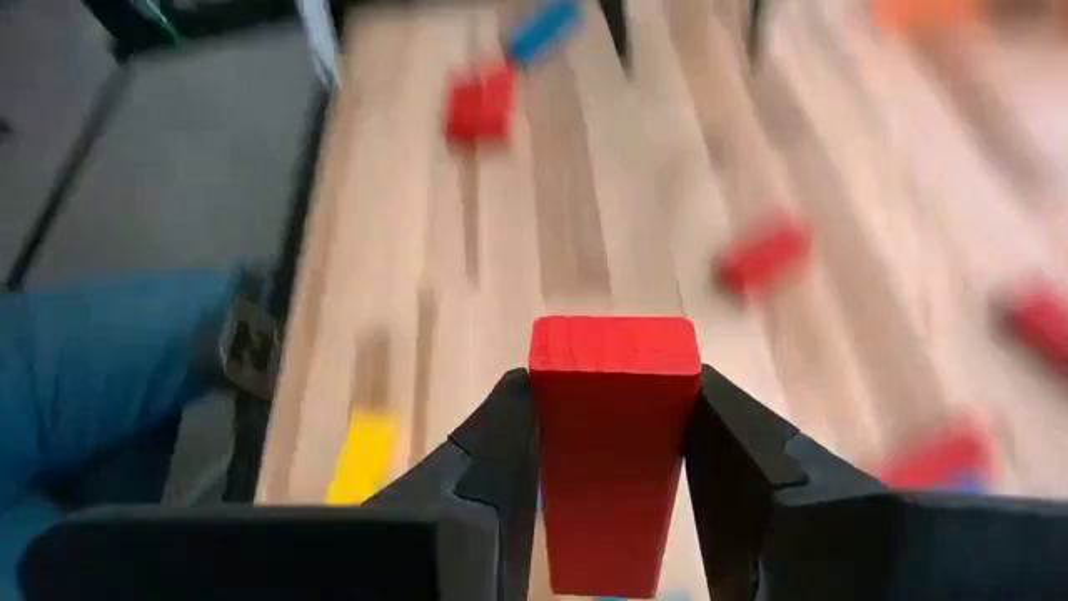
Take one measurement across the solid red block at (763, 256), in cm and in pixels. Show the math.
Physical size ≈ 6.2 cm
Endpoints: (725, 285), (804, 227)
Size in the image = √((804 − 725)² + (285 − 227)²) = 98 px
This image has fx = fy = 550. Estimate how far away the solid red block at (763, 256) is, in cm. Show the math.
Depth = focal length × physical size ÷ size in the image = 550 × 6.2 ÷ 98 = 34.8 cm
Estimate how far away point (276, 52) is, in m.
0.62
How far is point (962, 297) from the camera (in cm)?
31.7
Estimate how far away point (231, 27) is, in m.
0.61
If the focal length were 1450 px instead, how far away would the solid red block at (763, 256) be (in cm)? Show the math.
Depth = focal length × physical size ÷ size in the image = 1450 × 6.2 ÷ 98 = 91.7 cm
